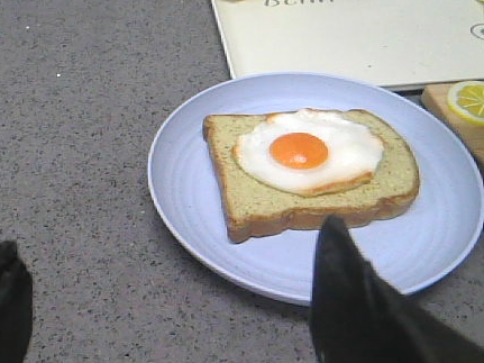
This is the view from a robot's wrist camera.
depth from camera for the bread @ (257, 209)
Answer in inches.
Roughly 14.1 in.
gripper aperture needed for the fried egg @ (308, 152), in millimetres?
Roughly 102 mm.
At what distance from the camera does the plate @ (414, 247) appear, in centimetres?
35.5 cm from the camera.
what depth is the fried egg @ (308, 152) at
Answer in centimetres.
Roughly 37.8 cm from the viewpoint.
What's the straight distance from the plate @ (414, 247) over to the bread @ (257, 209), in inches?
Best guess: 4.1 in.
